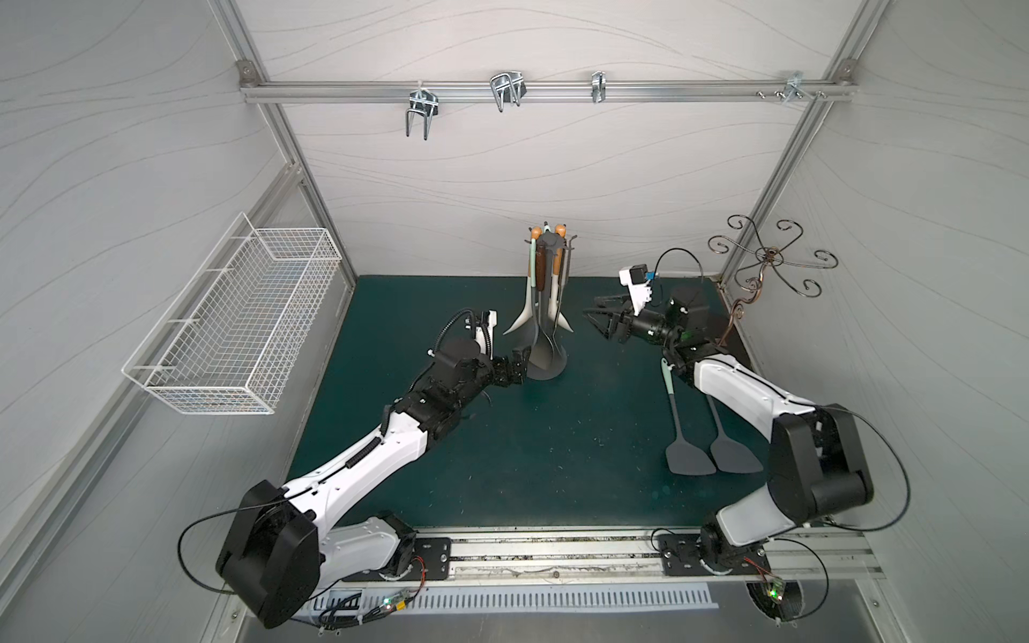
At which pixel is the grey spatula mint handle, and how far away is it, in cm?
(683, 458), 85.2 cm
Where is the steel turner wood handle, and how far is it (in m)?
(545, 242), 0.737 m
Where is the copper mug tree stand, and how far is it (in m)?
(757, 268), 0.862 m
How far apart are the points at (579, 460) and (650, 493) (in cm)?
16.1
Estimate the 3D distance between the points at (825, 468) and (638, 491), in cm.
42.5
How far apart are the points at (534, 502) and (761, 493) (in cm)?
43.9
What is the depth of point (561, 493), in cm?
83.4
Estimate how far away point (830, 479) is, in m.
0.462
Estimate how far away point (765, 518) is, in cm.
54.9
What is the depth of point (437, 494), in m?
0.833
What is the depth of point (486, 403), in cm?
72.0
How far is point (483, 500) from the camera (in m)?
0.820
